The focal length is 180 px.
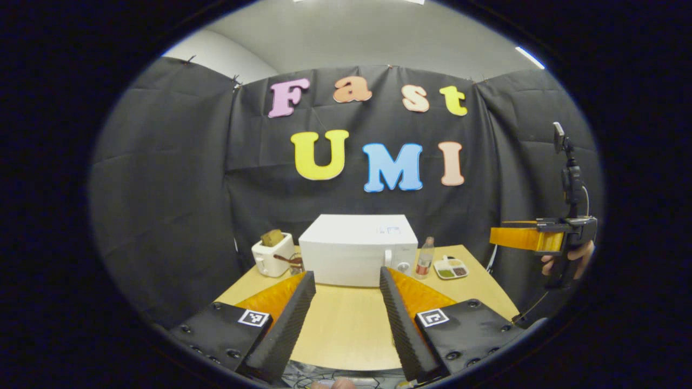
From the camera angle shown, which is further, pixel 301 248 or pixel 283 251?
pixel 283 251

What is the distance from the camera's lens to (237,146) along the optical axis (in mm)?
950

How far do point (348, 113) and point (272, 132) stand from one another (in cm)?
49.8

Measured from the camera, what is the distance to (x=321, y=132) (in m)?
0.97

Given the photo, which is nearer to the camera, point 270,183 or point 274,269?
point 274,269

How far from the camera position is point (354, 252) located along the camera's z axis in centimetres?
57.8

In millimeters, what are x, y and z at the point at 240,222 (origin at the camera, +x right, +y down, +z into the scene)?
(-735, 199, 1030)

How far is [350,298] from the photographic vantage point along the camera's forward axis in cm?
55.4

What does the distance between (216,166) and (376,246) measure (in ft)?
3.50

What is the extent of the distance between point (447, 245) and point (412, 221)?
0.37 metres

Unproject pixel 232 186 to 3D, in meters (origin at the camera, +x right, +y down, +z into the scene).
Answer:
(-0.772, -0.089, 0.988)

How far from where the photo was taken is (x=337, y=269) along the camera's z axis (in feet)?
2.00

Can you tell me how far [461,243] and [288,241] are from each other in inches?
45.80

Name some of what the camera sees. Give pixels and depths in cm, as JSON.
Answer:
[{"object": "plastic bottle", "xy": [425, 257], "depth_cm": 59.8}, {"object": "white microwave oven", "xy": [358, 249], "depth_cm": 57.3}, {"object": "white toaster", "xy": [272, 253], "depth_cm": 65.3}, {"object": "wooden table", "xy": [346, 324], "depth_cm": 41.5}]

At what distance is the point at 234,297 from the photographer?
1.603 feet

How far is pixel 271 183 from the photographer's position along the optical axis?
1.00 metres

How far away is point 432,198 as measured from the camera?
1.00 m

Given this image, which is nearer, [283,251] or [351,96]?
[283,251]
